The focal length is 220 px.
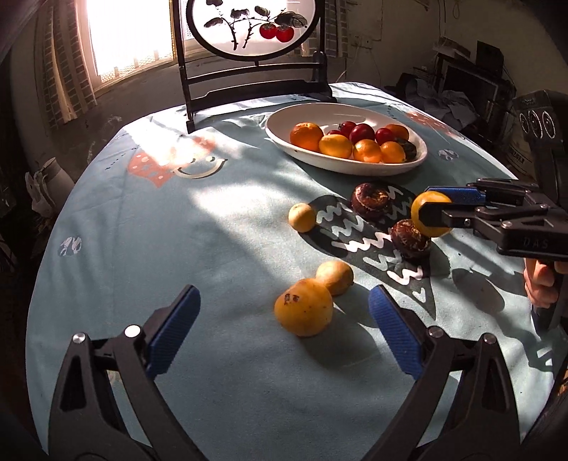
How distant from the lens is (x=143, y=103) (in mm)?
776

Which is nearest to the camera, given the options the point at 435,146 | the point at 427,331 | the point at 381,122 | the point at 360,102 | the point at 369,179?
the point at 427,331

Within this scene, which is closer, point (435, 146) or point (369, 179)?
point (369, 179)

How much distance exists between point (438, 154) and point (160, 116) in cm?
69.3

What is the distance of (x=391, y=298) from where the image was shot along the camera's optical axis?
93 millimetres

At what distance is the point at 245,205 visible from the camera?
0.227 meters

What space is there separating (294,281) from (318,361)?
0.066 m

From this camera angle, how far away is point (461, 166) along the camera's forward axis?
0.275m

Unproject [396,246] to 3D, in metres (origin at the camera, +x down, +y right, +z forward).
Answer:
(0.020, 0.103, 0.180)

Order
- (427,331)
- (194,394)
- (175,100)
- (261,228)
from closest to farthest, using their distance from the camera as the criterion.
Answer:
(427,331) < (194,394) < (261,228) < (175,100)

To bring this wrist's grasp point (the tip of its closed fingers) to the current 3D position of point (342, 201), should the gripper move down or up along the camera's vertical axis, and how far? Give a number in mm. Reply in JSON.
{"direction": "up", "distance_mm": 59}

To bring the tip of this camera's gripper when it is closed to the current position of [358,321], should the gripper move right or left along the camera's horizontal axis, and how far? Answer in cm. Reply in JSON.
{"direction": "right", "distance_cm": 5.4}

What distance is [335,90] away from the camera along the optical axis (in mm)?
597

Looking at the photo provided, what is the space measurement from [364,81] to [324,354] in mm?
1441

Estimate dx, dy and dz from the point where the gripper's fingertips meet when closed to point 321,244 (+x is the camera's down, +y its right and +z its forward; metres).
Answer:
(-0.017, 0.034, 0.065)

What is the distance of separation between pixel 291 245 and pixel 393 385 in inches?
5.69

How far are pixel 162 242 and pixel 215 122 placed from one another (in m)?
0.313

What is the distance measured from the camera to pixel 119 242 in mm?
187

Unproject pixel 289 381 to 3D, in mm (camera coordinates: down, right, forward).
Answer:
(101, 3, 114)

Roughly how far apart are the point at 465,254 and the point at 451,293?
0.201ft

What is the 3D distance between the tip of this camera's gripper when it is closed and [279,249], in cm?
6.0

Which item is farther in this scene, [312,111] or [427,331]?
[312,111]

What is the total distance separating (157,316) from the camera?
76 mm

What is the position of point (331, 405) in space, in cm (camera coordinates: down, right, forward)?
(11.5, 3.0, 10.1)

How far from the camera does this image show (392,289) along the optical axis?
6.21 inches

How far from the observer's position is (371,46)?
93.5cm

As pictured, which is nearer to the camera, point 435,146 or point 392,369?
point 392,369
